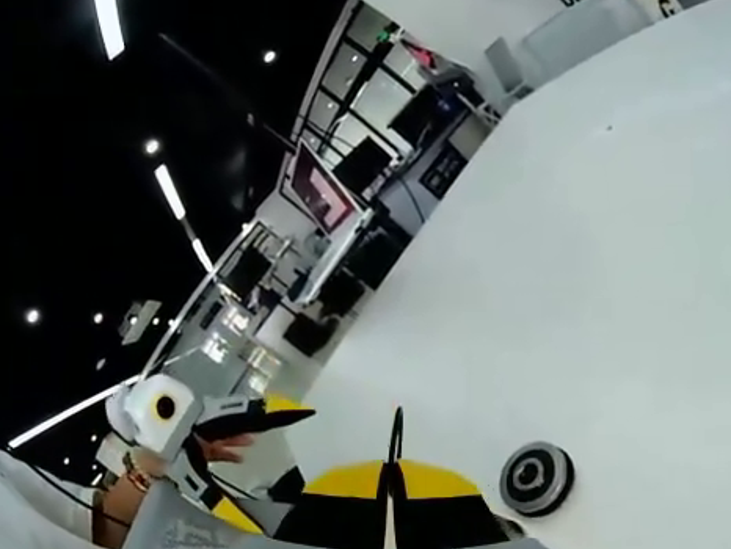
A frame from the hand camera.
In this picture, how far from the camera is the spot at pixel (581, 516) in m?

Roughly 0.11 metres.

Tell me how far it is between the spot at pixel (217, 253) and the spot at pixel (167, 149). Give it in m.

Roughly 2.78 metres.

Tell me the distance from the camera to the spot at pixel (617, 526). Give it in m.

Roughly 0.09 metres.

Tell me the distance from the viewpoint to the spot at pixel (217, 253). Give it in m.

Roughly 5.24 metres.

